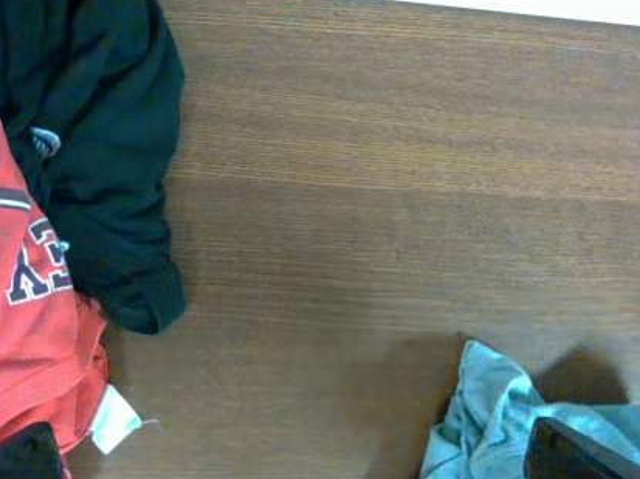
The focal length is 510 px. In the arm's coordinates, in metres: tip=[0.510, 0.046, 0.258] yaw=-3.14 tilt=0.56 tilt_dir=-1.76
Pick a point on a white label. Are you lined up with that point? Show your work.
White label: pixel (118, 420)
Going straight down, the gripper lands at: (250, 349)
Offset right in the image ≈ -0.088 m
Offset up in the image ≈ -0.048 m
Image right, in the arm's axes = (cos(yaw), sin(yaw)) = (cos(-3.14), sin(-3.14)) = (-1.000, -0.002)
Image up, in the arm's axes = (-sin(yaw), cos(yaw)) = (0.002, -1.000)
Move = offset right × image right + offset up × image up = -0.088 × (-1.000, -0.002) + (-0.048) × (0.002, -1.000) = (0.088, 0.048) m
Goal = tip + move = (0.510, 0.046) + (0.088, 0.048) = (0.598, 0.094) m
Distance to move = √(0.088² + 0.048²) = 0.100 m
Lined up (within 0.02 m)? 0.100 ≥ 0.02, so no
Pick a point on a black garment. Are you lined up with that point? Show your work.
Black garment: pixel (70, 48)
Going straight down, the gripper lands at: (250, 349)
Offset right in the image ≈ -0.116 m
Offset up in the image ≈ 0.187 m
Image right, in the arm's axes = (cos(yaw), sin(yaw)) = (cos(-3.14), sin(-3.14)) = (-1.000, -0.002)
Image up, in the arm's axes = (-sin(yaw), cos(yaw)) = (0.002, -1.000)
Move = offset right × image right + offset up × image up = -0.116 × (-1.000, -0.002) + 0.187 × (0.002, -1.000) = (0.116, -0.187) m
Goal = tip + move = (0.510, 0.046) + (0.116, -0.187) = (0.626, -0.141) m
Distance to move = √(0.116² + (-0.187)²) = 0.220 m
Lined up (within 0.02 m)? 0.220 ≥ 0.02, so no
